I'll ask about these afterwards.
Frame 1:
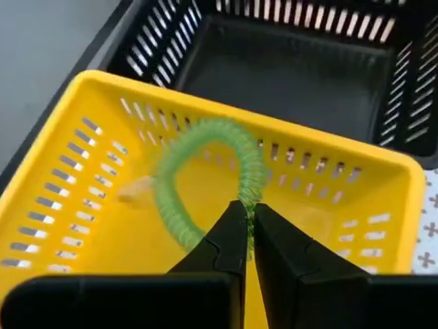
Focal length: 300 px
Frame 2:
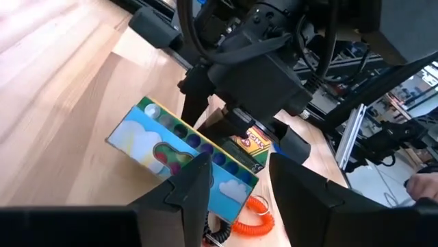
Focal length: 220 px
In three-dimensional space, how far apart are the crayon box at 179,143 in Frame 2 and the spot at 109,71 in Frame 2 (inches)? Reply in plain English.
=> approx 7 inches
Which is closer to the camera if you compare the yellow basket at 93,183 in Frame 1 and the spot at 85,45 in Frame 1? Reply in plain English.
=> The yellow basket at 93,183 in Frame 1, I think.
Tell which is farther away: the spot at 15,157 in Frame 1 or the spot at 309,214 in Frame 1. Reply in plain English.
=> I think the spot at 15,157 in Frame 1.
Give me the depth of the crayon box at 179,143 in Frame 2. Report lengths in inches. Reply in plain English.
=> 5 inches, roughly.
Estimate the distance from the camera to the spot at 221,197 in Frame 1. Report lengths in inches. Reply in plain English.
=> 7 inches, roughly.
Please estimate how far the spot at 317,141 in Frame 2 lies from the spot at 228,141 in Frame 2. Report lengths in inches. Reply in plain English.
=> About 12 inches, straight-line.
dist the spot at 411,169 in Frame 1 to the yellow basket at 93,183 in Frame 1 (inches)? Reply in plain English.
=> Close to 6 inches.
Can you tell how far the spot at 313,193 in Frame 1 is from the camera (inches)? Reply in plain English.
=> 6 inches, roughly.
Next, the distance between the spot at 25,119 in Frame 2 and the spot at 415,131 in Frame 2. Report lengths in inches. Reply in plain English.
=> Estimated: 30 inches.
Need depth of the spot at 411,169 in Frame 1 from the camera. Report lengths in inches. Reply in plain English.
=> Depth: 4 inches.
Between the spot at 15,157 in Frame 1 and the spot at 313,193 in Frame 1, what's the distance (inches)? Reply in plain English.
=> About 61 inches apart.
